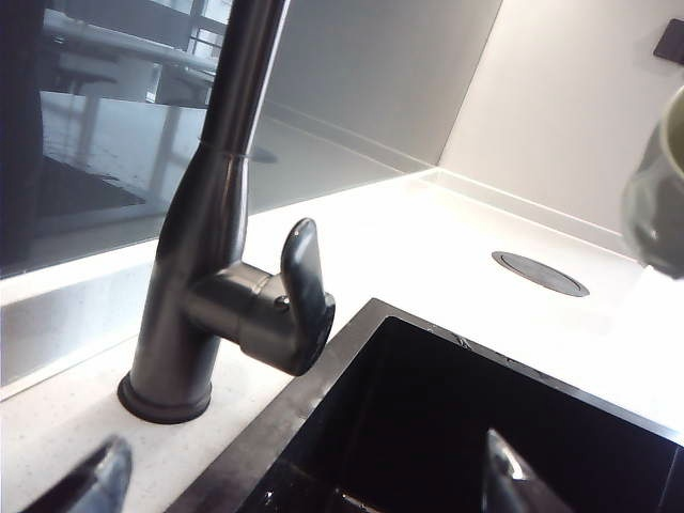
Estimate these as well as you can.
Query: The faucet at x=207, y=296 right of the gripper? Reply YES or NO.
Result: NO
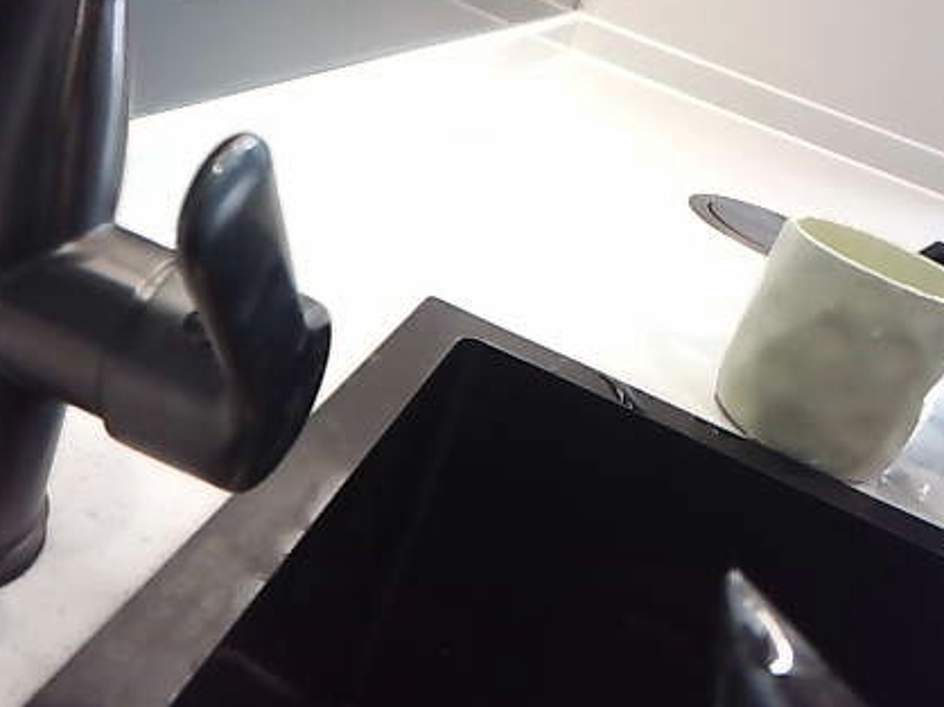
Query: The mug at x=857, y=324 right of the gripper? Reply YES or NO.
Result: YES
